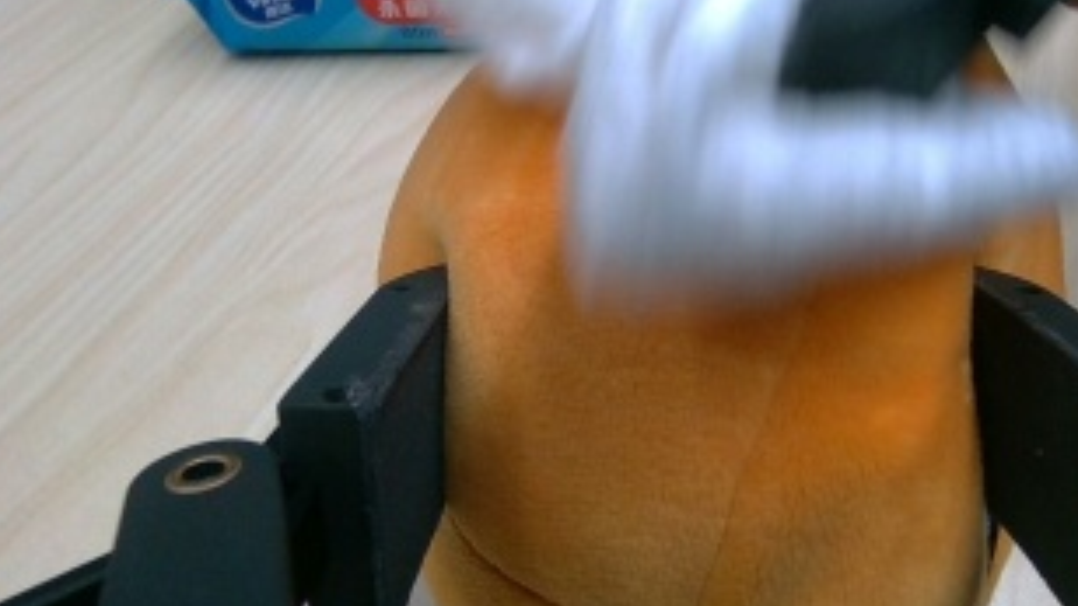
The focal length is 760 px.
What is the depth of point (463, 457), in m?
0.083
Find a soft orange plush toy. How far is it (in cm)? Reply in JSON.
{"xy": [701, 422], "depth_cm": 7.3}
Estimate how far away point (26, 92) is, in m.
0.289
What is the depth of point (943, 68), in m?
0.068
